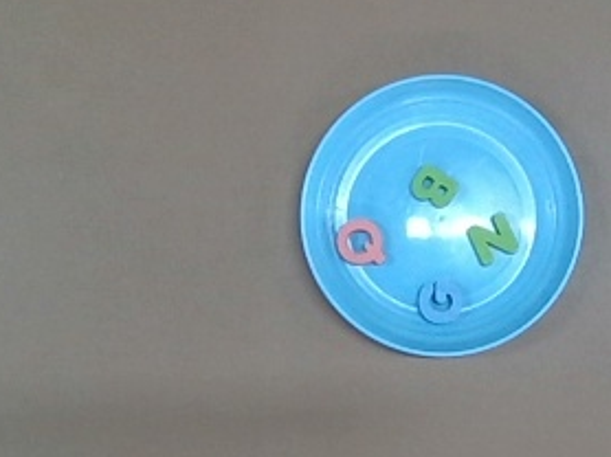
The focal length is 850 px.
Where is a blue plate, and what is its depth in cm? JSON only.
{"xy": [442, 192], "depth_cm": 61.4}
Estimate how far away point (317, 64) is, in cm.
62.1
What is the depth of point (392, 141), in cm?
61.4
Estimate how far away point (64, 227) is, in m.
0.61
